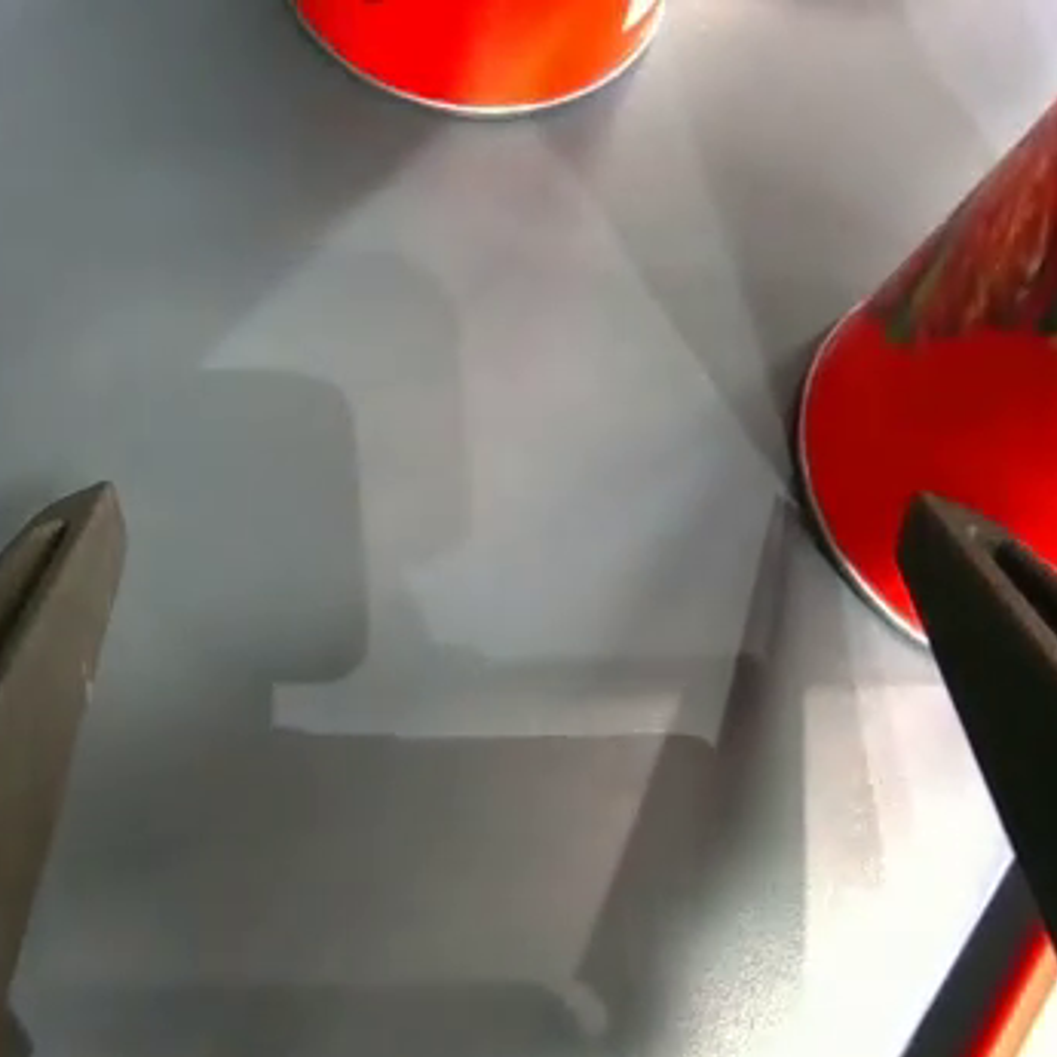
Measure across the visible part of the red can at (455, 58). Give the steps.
Real size ≈ 4.9 cm
Edges: (338, 58), (635, 58)
Apparent size = 635 - 338 = 297 px
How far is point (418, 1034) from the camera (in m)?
0.123
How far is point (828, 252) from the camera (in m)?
0.162
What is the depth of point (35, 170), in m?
0.157
